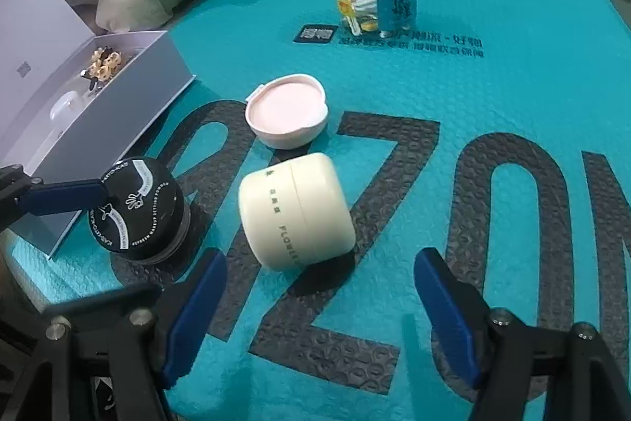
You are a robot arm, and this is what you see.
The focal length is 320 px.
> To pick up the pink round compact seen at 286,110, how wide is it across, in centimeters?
5.5
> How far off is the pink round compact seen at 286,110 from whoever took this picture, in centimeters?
22.0
